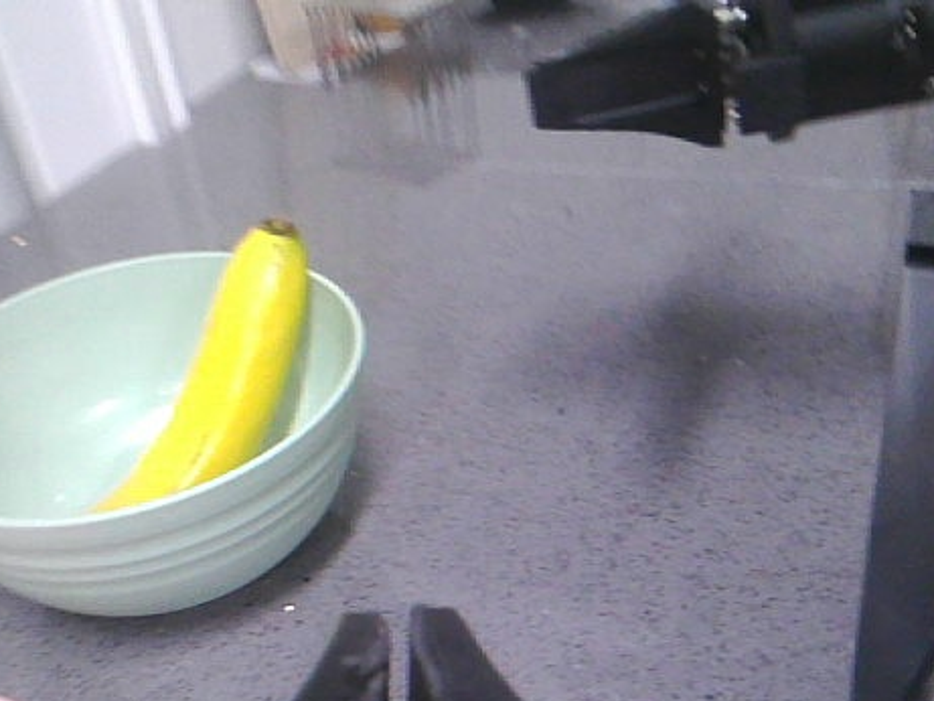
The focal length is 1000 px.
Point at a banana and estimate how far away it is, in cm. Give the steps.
Location: (215, 430)
Edge pixels: (191, 366), (275, 411)
Apparent size = sqrt((275 - 191)^2 + (411 - 366)^2) = 95 px
True size ≈ 4.2 cm
Depth = focal length * true size / apparent size = 1000 * 4.2 / 95 = 44.2 cm
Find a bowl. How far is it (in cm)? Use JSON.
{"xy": [31, 410], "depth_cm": 46.7}
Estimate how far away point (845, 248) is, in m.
0.608
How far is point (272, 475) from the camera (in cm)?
34.3
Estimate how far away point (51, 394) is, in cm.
47.4
